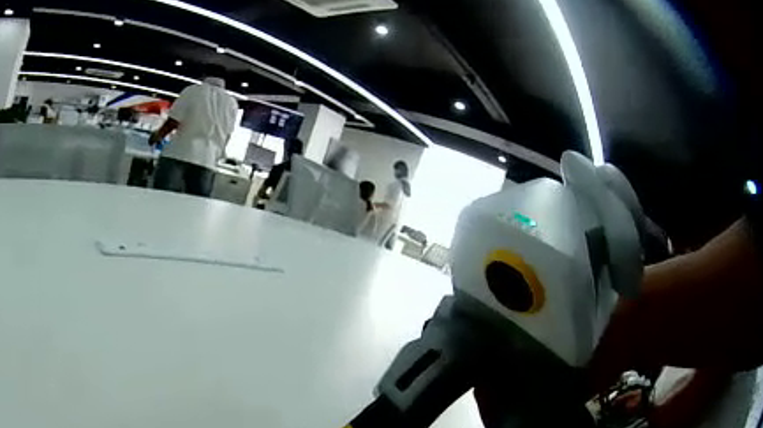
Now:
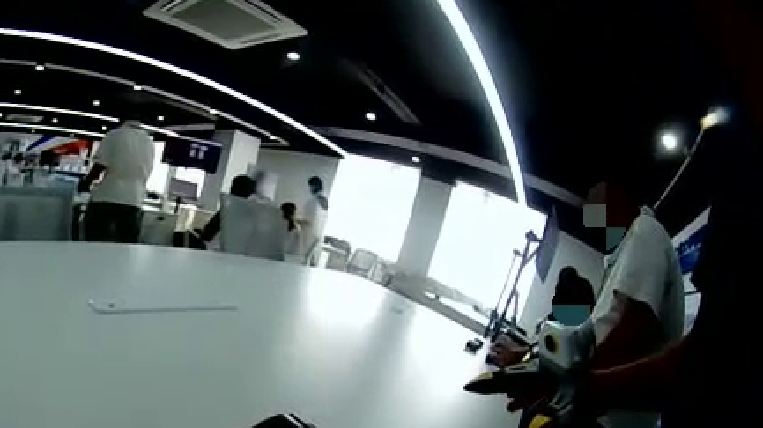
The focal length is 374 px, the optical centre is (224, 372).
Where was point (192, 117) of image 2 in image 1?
[278, 87]
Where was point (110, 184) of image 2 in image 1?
[184, 142]
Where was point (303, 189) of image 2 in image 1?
[387, 172]
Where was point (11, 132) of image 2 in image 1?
[91, 87]
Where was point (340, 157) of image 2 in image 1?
[425, 146]
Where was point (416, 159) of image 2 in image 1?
[502, 159]
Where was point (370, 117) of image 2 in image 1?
[459, 106]
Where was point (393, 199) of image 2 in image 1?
[475, 197]
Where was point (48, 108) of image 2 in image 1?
[129, 65]
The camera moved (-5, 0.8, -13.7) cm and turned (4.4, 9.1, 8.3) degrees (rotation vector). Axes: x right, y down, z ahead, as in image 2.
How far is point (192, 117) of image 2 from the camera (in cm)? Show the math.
Match in image 1: (278, 87)
Lens distortion: too large to triangulate
Depth by eye ~ 590.2 cm
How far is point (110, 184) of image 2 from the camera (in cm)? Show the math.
Match in image 1: (184, 142)
Lens distortion: too large to triangulate
Depth by eye ~ 230.8 cm
